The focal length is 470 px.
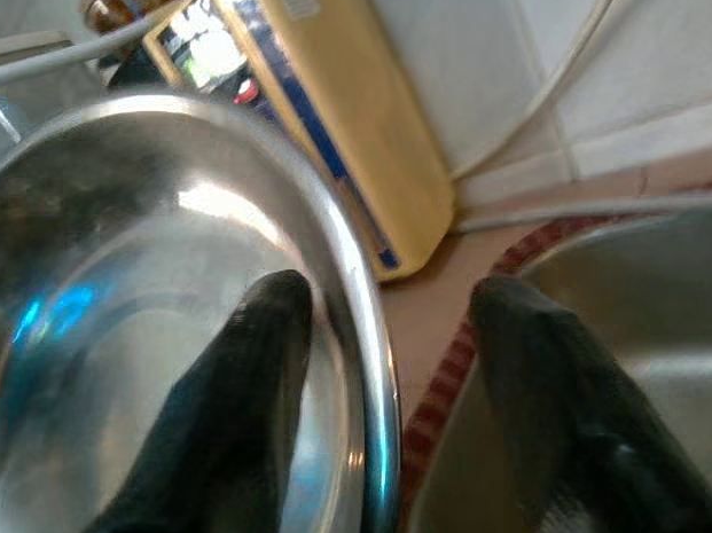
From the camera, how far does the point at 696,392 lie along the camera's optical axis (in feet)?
1.146

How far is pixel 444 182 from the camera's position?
448mm

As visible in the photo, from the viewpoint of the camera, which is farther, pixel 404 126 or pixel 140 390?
pixel 404 126

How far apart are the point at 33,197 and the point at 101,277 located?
32 mm

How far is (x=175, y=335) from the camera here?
5.69 inches

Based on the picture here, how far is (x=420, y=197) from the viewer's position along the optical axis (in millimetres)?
391

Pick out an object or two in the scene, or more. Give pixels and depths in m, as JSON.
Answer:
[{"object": "bowl", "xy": [127, 315], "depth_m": 0.153}]

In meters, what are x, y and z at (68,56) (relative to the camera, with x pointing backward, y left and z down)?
(-0.370, 0.235, -0.172)

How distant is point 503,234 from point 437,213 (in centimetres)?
6.1

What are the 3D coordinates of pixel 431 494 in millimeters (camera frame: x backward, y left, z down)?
(-242, -40, 121)

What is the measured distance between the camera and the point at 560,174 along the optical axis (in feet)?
1.399

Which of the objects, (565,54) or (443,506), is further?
(565,54)

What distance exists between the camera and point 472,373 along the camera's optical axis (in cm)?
29.4

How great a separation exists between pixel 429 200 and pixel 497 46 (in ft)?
0.480

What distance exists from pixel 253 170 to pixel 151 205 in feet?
0.172

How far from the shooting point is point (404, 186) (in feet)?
1.234

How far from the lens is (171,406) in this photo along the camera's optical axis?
0.199 feet

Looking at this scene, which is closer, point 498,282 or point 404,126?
point 498,282
